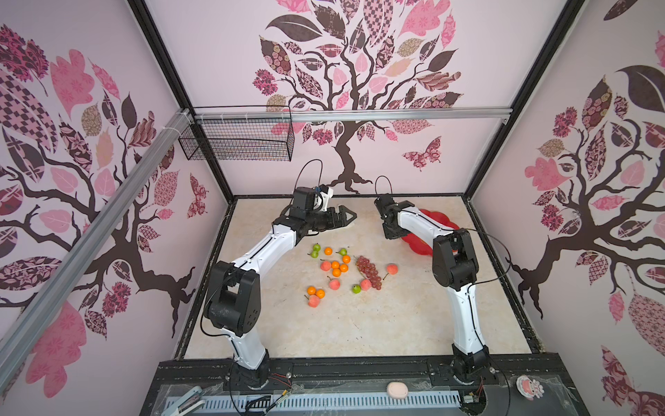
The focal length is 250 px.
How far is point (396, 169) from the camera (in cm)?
118.4
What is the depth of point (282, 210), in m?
0.711
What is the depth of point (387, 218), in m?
0.803
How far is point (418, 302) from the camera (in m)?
0.901
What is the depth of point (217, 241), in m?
1.127
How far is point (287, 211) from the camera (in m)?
0.721
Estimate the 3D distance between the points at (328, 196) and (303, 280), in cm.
35.6
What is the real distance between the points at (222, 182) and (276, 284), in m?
0.554
